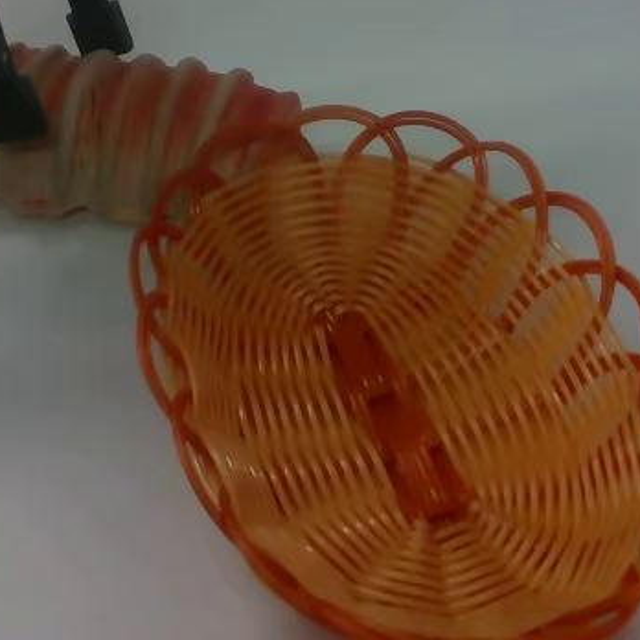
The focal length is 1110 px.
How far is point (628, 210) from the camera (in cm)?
37.6
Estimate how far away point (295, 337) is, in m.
0.311
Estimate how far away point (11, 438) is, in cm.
30.4
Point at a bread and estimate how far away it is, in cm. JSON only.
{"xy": [171, 125], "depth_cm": 35.6}
